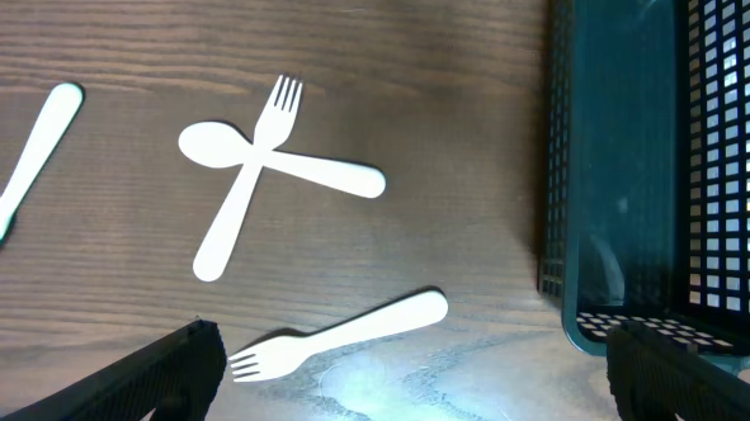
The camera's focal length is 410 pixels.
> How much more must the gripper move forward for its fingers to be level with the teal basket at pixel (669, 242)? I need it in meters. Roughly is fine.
0.19 meters
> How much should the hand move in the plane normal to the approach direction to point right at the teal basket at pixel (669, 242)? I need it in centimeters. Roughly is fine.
Right: 20 centimeters, down: 9 centimeters
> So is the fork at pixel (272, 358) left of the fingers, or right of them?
Left
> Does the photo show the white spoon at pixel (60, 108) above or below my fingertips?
Above
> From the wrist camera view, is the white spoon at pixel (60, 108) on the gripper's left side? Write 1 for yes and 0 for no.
1
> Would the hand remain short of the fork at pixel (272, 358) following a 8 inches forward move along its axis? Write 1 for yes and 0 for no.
0
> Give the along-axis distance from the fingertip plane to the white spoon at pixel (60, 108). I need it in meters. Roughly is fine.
0.24 meters
